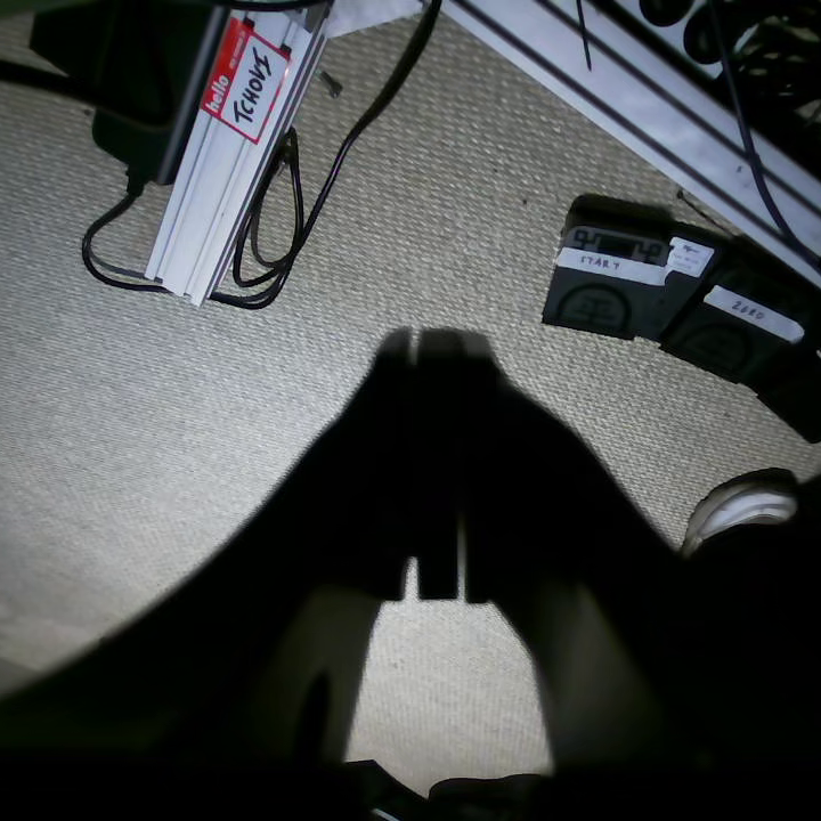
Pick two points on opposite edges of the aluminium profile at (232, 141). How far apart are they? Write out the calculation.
Actual span ≈ 6.5 cm
Edges: (192, 125), (271, 158)
Span in pixels = √((271 - 192)² + (158 - 125)²) = 86 px
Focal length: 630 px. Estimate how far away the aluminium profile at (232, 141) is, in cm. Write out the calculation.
Depth = focal length × actual span / span in pixels = 630 × 6.5 / 86 = 47.6 cm
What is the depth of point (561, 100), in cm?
50.8
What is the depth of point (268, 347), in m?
0.699
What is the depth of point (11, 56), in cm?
53.1
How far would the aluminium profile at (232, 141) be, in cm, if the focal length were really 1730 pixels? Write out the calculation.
Depth = focal length × actual span / span in pixels = 1730 × 6.5 / 86 = 130.8 cm
